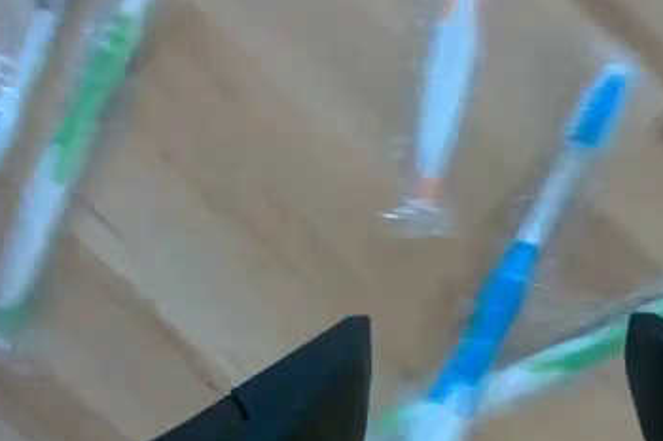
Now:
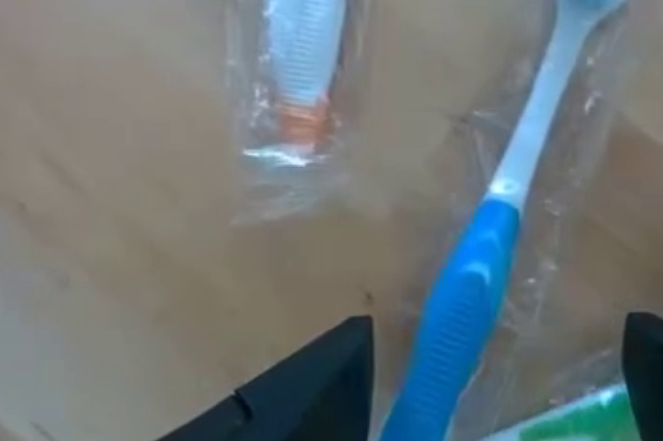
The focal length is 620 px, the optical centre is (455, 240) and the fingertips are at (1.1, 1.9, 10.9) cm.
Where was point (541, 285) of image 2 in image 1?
[541, 286]
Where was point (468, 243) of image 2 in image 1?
[507, 263]
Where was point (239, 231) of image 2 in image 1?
[380, 244]
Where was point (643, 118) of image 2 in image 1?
[605, 205]
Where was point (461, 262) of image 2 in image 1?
[502, 273]
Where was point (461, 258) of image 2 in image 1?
[502, 271]
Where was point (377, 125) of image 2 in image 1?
[465, 195]
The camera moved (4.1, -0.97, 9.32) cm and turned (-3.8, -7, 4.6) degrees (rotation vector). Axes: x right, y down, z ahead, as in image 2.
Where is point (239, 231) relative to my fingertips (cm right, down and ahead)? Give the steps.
Same point in image 1: (380, 244)
Lens distortion: small
Without the rotation = (380, 244) rotated by (3.8, 7, -4.6) degrees = (455, 206)
Parallax in x = 455 - 239 = 216 px
Pixels from centre = 455 - 455 = 0 px
Depth = (focal length * move right - pixels from centre * move ahead) / parallax = (620 * 4.1 - 0 * 9.32) / 216 = (2542 - 0) / 216 = 2542 / 216 = 11.8 cm
Right of the camera = (x - centre x) * depth / focal length = (239 - 455) * 11.8 / 620 = -4.1 cm
Down from the camera = (y - centre y) * depth / focal length = (231 - 240) * 11.8 / 620 = -0.2 cm
From the fingertips = (right, down, depth) - fingertips = (-4.1, -0.2, 11.8) - (1.1, 1.9, 10.9) = (-5.2, -2.1, 0.9) cm
Between the fingers? no
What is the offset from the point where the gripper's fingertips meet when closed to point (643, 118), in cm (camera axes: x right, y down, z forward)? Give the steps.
Same point in image 1: (605, 205)
Lens distortion: small
Without the rotation = (605, 205) rotated by (3.8, 7, -4.6) degrees = (684, 146)
Parallax in x = 684 - 643 = 41 px
Pixels from centre = 684 - 455 = 229 px
Depth = (focal length * move right - pixels from centre * move ahead) / parallax = (620 * 4.1 - 229 * 9.32) / 41 = (2542 - 2134.28) / 41 = 407.72 / 41 = 9.9 cm
Right of the camera = (x - centre x) * depth / focal length = (643 - 455) * 9.9 / 620 = 3.0 cm
Down from the camera = (y - centre y) * depth / focal length = (118 - 240) * 9.9 / 620 = -1.9 cm
From the fingertips = (right, down, depth) - fingertips = (3.0, -1.9, 9.9) - (1.1, 1.9, 10.9) = (1.9, -3.8, -1.0) cm
Between the fingers? no
